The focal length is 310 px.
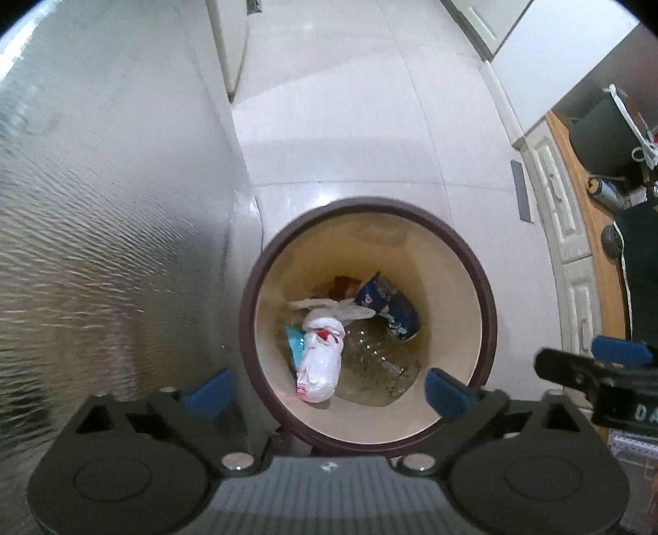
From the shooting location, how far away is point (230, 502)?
0.047 metres

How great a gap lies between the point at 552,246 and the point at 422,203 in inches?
20.06

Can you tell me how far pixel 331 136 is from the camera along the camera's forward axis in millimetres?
854

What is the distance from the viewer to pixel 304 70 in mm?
886

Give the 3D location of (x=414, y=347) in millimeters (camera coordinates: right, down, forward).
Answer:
(120, 65, 407)

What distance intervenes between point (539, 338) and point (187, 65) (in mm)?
1098

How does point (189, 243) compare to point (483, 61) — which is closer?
point (189, 243)

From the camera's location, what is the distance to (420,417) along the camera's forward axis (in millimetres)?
288

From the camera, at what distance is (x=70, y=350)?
0.321 ft

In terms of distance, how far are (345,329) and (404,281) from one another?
105 mm

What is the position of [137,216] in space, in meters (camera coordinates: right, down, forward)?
(-0.122, -0.054, 0.164)

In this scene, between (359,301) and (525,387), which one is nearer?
(359,301)

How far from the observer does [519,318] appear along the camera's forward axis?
830 mm

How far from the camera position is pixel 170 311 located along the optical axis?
0.733ft

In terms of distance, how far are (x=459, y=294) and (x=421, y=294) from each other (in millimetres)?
84

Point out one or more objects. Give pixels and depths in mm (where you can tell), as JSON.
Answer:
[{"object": "silver quilted panel", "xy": [103, 205], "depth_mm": 124}, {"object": "crushed blue can", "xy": [391, 309], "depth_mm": 416}, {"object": "teal wrapper", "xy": [294, 344], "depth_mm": 384}, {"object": "clear bottle", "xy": [370, 366]}]

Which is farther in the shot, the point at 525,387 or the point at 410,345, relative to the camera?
the point at 525,387

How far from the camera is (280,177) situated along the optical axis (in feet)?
2.699
